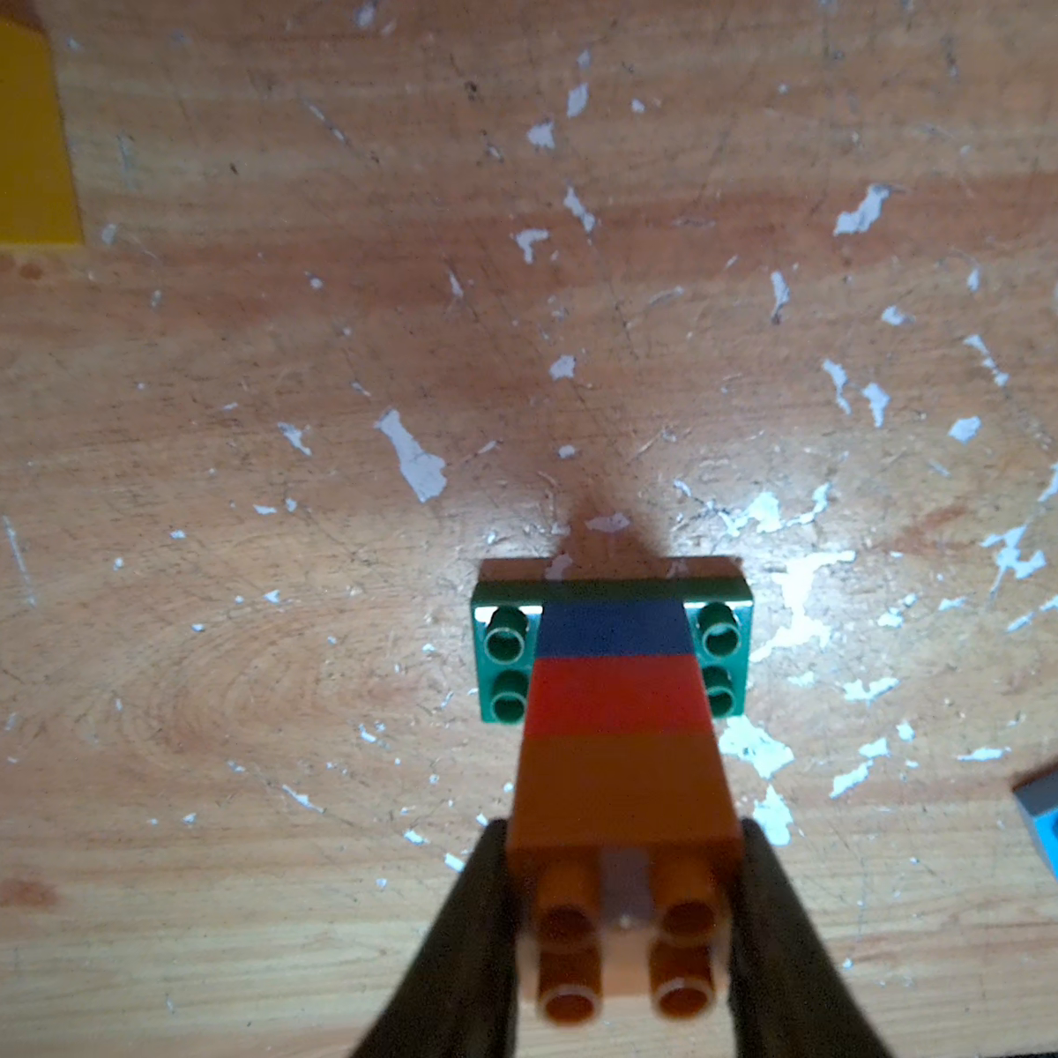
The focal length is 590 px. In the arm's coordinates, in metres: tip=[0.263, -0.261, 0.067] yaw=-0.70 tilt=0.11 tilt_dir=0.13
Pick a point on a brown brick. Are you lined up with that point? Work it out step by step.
Brown brick: pixel (621, 793)
Where the gripper would land: (616, 847)
Error right in the picture ≈ 0.000 m
Error up in the picture ≈ 0.016 m
Picture right, in the arm's axes = (cos(yaw), sin(yaw)) = (cos(-0.70), sin(-0.70)) = (0.765, -0.644)
Picture up, in the arm's axes = (-sin(yaw), cos(yaw)) = (0.644, 0.765)
Move = error right · picture right + error up · picture up = 0.000 · (0.765, -0.644) + 0.016 · (0.644, 0.765) = (0.010, 0.012) m
New position = tip + move = (0.263, -0.261) + (0.010, 0.012) = (0.273, -0.249) m
Distance to move = √(0.010² + 0.012²) = 0.016 m
Lined up (within 0.02 m)? 0.016 < 0.02, so yes
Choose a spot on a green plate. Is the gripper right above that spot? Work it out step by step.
Green plate: pixel (503, 640)
Where the gripper would land: (616, 847)
Error right in the picture ≈ -0.022 m
Error up in the picture ≈ 0.006 m
Picture right, in the arm's axes = (cos(yaw), sin(yaw)) = (cos(-0.70), sin(-0.70)) = (0.765, -0.644)
Picture up, in the arm's axes = (-sin(yaw), cos(yaw)) = (0.644, 0.765)
Move = error right · picture right + error up · picture up = -0.022 · (0.765, -0.644) + 0.006 · (0.644, 0.765) = (-0.013, 0.019) m
New position = tip + move = (0.263, -0.261) + (-0.013, 0.019) = (0.250, -0.242) m
Distance to move = √((-0.013)² + 0.019²) = 0.023 m
Lined up (within 0.02 m)? 0.023 ≥ 0.02, so no
